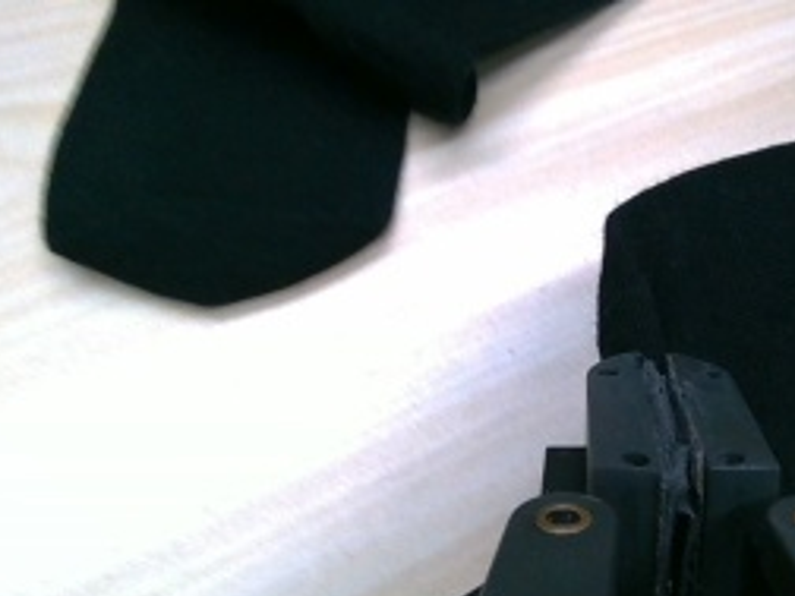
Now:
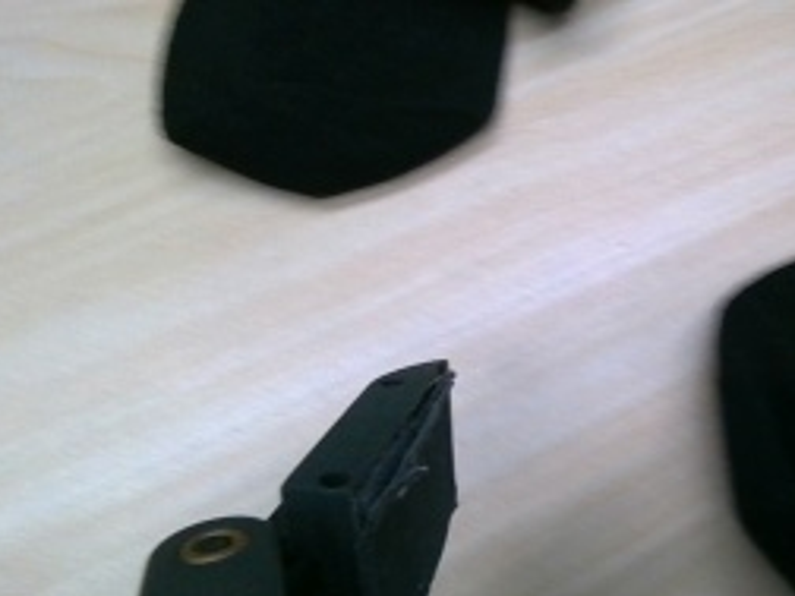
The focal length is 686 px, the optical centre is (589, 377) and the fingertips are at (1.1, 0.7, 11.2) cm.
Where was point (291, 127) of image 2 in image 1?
[183, 238]
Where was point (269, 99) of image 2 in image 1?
[161, 209]
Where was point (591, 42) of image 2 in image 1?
[488, 152]
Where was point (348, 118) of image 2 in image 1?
[242, 228]
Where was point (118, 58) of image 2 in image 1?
[2, 161]
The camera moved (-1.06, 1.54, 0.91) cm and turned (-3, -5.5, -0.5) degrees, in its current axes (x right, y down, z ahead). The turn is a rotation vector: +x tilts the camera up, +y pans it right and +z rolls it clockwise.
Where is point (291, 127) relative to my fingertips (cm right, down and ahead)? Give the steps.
In image 1: (183, 238)
Lens distortion: small
Without the rotation = (183, 238) rotated by (3, 5.5, 0.5) degrees = (265, 205)
Shift in y = 205 − 127 = 78 px
Pixels from centre = 205 − 377 = -172 px
Depth = (focal length × move down − pixels from centre × move ahead) / shift = (686 × 1.54 − (-172) × 0.91) / 78 = (1056.44 − (-156.52)) / 78 = 1212.96 / 78 = 15.6 cm
Right of the camera = (x − centre x) × depth / focal length = (291 − 589) × 15.6 / 686 = -6.8 cm
Down from the camera = (y − centre y) × depth / focal length = (127 − 377) × 15.6 / 686 = -5.7 cm
Offset = (right, down, depth) − fingertips = (-6.8, -5.7, 15.6) − (1.1, 0.7, 11.2) = (-7.9, -6.4, 4.4) cm
Between the fingers? no
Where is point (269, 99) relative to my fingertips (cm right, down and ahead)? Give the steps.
In image 1: (161, 209)
Lens distortion: small
Without the rotation = (161, 209) rotated by (3, 5.5, 0.5) degrees = (244, 177)
Shift in y = 177 − 99 = 78 px
Pixels from centre = 177 − 377 = -200 px
Depth = (focal length × move down − pixels from centre × move ahead) / shift = (686 × 1.54 − (-200) × 0.91) / 78 = (1056.44 − (-182)) / 78 = 1238.44 / 78 = 15.9 cm
Right of the camera = (x − centre x) × depth / focal length = (269 − 589) × 15.9 / 686 = -7.4 cm
Down from the camera = (y − centre y) × depth / focal length = (99 − 377) × 15.9 / 686 = -6.4 cm
Offset = (right, down, depth) − fingertips = (-7.4, -6.4, 15.9) − (1.1, 0.7, 11.2) = (-8.5, -7.1, 4.7) cm
Between the fingers? no
